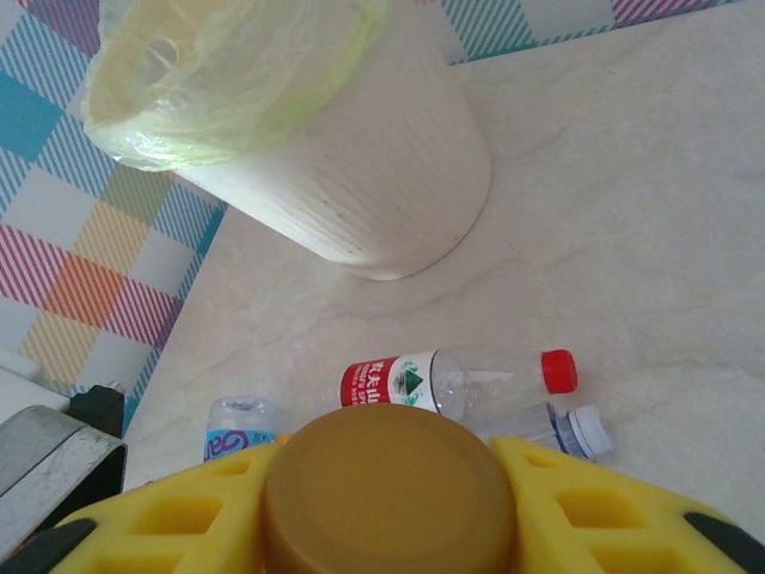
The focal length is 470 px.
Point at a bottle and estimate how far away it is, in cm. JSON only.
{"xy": [466, 383], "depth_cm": 37.8}
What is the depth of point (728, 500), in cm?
29.1
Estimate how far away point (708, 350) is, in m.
0.327
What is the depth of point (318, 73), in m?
0.278
